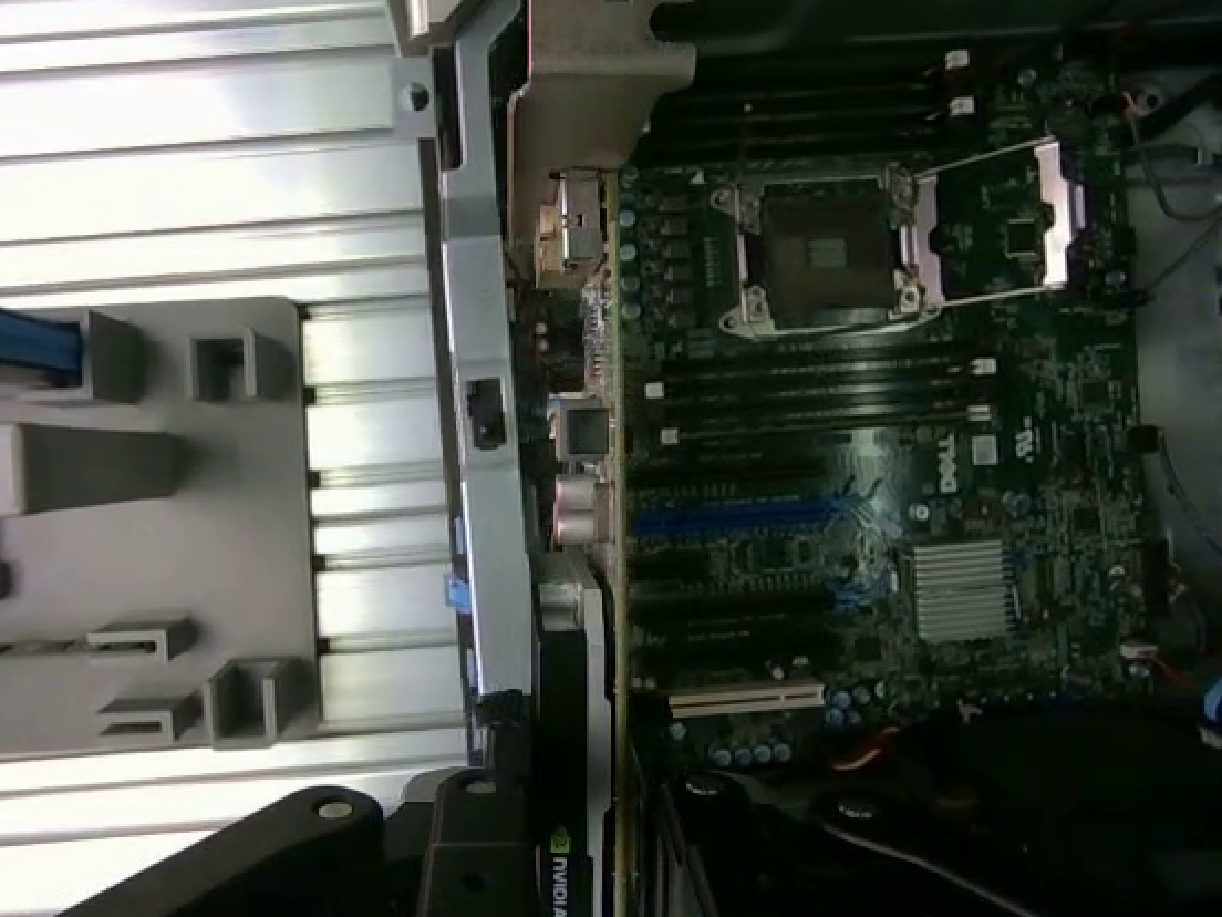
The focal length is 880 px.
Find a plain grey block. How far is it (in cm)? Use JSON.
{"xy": [3, 470], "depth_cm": 26.6}
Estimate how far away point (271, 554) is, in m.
0.409
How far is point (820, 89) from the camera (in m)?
0.393
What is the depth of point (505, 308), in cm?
24.5
